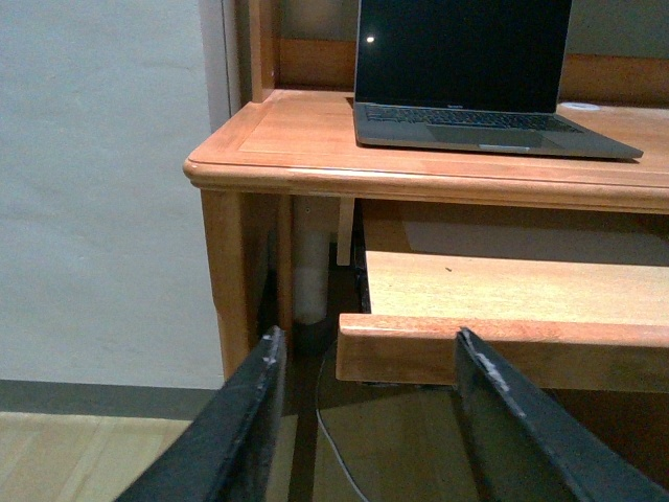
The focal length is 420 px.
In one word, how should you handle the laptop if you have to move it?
Gently
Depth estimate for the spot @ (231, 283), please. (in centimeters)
Roughly 43.2 cm
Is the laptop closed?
No, it's open.
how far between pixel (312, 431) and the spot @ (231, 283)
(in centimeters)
Roughly 61.7 cm
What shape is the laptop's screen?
Rectangular
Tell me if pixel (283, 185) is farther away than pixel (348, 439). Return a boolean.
False
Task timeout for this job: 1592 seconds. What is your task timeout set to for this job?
1592 seconds
